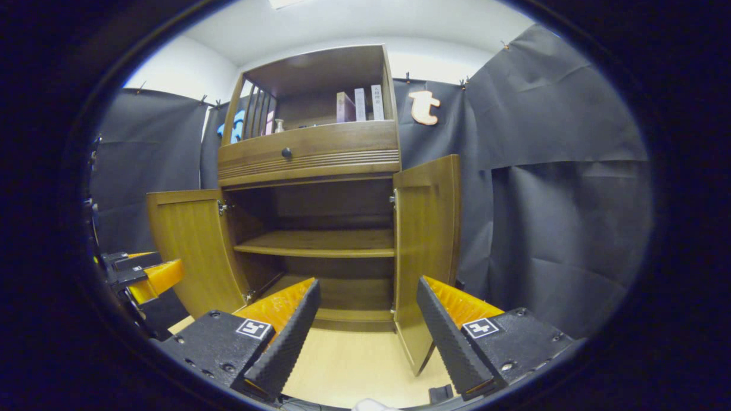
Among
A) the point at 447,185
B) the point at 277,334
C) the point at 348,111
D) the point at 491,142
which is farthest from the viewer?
the point at 491,142

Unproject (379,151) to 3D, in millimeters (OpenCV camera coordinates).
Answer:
(34, -150, 450)

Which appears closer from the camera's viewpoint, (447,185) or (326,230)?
(447,185)

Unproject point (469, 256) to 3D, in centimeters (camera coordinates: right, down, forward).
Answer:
(63.8, 35.4, 101.0)

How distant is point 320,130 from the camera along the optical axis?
0.462 m

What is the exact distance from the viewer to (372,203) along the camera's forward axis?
2.736 feet

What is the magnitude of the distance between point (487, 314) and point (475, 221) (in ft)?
3.630

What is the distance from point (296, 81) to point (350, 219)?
799 millimetres

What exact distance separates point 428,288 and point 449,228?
0.091 m

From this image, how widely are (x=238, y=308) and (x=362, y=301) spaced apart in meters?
0.484

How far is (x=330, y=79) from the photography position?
69.6cm

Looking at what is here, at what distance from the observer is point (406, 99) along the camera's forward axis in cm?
98.4

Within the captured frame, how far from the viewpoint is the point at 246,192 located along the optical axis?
64.4cm

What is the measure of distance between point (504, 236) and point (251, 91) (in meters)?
1.485

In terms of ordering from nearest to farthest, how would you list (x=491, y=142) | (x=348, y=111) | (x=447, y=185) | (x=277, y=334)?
(x=277, y=334) < (x=447, y=185) < (x=348, y=111) < (x=491, y=142)

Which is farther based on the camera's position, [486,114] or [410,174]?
[486,114]

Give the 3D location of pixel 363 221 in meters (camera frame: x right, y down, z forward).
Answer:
(-0.008, 0.080, 0.843)

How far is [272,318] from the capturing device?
0.081m

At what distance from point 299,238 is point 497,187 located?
104.5 centimetres

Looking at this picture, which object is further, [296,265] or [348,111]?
[296,265]

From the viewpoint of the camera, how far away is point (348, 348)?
0.458 m

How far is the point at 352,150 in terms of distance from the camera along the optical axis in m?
0.456

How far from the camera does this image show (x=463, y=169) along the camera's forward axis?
3.345ft
